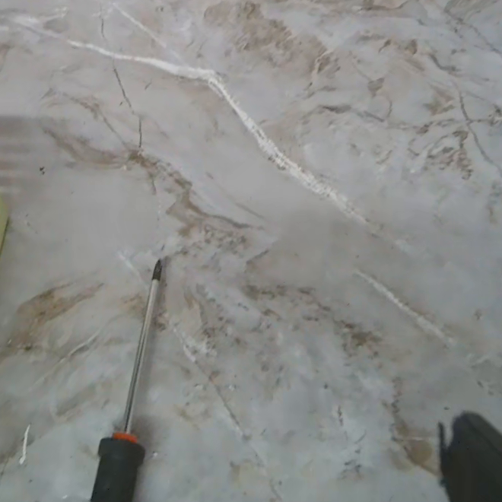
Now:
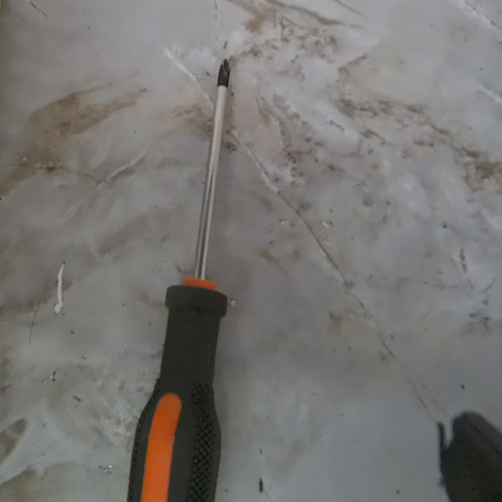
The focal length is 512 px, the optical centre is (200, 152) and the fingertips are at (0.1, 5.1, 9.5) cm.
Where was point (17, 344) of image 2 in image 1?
out of view
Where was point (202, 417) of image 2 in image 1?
out of view
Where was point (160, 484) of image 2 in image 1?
out of view
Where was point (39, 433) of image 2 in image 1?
out of view
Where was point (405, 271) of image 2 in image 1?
[293, 425]
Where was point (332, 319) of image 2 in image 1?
[232, 468]
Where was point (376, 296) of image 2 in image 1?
[268, 447]
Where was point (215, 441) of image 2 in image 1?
out of view
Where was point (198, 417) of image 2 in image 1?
out of view
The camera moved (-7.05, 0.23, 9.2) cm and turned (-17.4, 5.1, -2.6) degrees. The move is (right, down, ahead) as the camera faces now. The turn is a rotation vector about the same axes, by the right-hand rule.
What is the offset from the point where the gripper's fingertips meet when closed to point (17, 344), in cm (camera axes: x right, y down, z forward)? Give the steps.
Match in image 1: out of view, so can't triangulate
Depth ≈ 20.9 cm
Right of the camera ≈ -7.4 cm
Down from the camera ≈ 7.3 cm
Offset = (right, down, depth) - fingertips = (-7.4, 7.3, 20.9) - (0.1, 5.1, 9.5) = (-7.5, 2.2, 11.4) cm
Is that point where the fingertips would close? no
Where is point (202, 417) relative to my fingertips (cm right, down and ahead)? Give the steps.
Match in image 1: out of view, so can't triangulate
Depth ≈ 18.1 cm
Right of the camera ≈ 0.1 cm
Down from the camera ≈ 8.8 cm
Offset = (right, down, depth) - fingertips = (0.1, 8.8, 18.1) - (0.1, 5.1, 9.5) = (0.0, 3.7, 8.6) cm
Is that point where the fingertips would close? no
